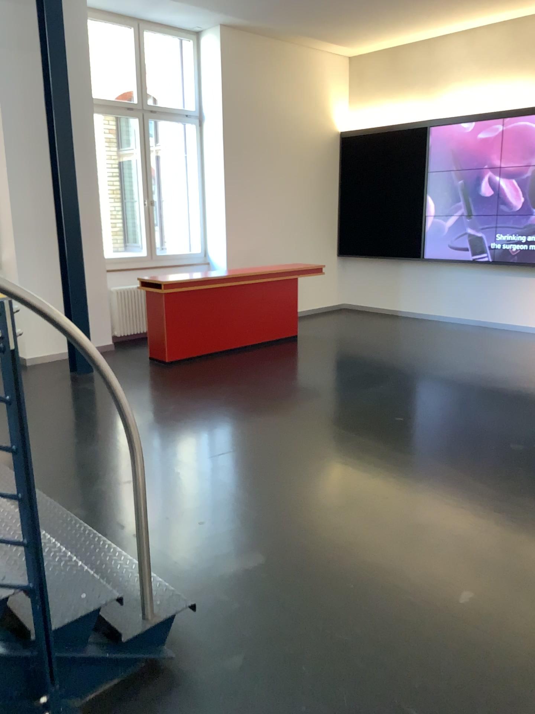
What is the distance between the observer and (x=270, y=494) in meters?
3.42

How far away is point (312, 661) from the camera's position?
2.14 m

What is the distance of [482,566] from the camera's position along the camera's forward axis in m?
2.70

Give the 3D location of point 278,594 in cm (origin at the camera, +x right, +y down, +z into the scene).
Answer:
(5, 103, 250)

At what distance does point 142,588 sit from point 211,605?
0.46m

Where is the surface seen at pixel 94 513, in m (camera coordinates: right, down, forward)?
(-0.88, 0.84, 3.06)

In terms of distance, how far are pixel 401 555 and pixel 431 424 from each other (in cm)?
185

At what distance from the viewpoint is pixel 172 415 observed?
15.1ft

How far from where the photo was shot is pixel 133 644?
2.04 meters

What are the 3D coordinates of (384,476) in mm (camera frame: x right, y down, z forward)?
(720, 778, 3625)

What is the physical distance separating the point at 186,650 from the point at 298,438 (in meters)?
2.16

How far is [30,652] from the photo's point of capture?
1777mm

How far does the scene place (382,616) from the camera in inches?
93.3

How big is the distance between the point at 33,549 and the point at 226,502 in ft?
5.85

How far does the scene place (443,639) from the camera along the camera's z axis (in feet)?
7.36

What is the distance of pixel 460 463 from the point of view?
3818 mm

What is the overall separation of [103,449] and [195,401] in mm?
947
